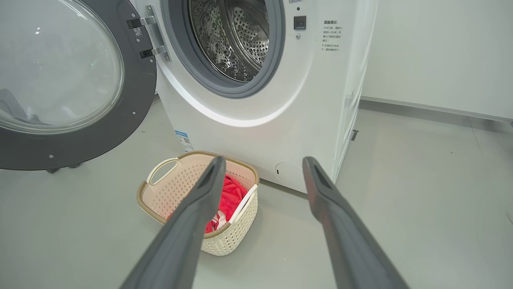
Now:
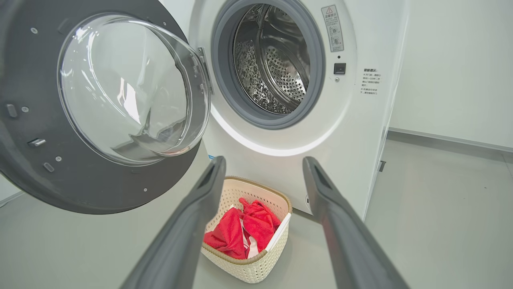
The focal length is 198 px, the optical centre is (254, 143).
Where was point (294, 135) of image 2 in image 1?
[259, 104]
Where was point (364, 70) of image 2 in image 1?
[325, 22]
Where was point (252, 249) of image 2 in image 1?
[220, 223]
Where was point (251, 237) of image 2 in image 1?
[219, 211]
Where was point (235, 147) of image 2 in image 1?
[201, 120]
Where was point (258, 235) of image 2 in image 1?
[226, 209]
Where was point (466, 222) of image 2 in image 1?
[431, 185]
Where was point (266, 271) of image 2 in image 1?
[234, 242]
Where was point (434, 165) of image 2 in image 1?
[404, 132]
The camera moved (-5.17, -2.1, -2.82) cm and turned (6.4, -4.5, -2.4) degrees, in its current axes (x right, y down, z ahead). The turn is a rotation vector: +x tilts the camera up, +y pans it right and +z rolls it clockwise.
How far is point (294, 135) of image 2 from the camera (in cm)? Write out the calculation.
Same point in image 1: (259, 104)
Lens distortion: small
Corrected for the turn = (259, 104) rotated by (-6.4, 4.5, 2.4) degrees = (276, 127)
Disparity in x = 276 - 294 = -18 px
Pixels from centre = 276 - 254 = 22 px
Depth = (focal length × move right - pixels from centre × move ahead) / disparity = (198 × (-5.17) - 22 × (-2.82)) / (-18) = (-1023.66 - (-62.04)) / (-18) = -961.62 / (-18) = 53.4 cm
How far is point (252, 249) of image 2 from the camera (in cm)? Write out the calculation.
Same point in image 1: (220, 223)
Lens distortion: small
Corrected for the turn = (220, 223) rotated by (-6.4, 4.5, 2.4) degrees = (231, 248)
Disparity in x = 231 - 252 = -21 px
Pixels from centre = 231 - 254 = -23 px
Depth = (focal length × move right - pixels from centre × move ahead) / disparity = (198 × (-5.17) - (-23) × (-2.82)) / (-21) = (-1023.66 - 64.86) / (-21) = -1088.52 / (-21) = 51.8 cm
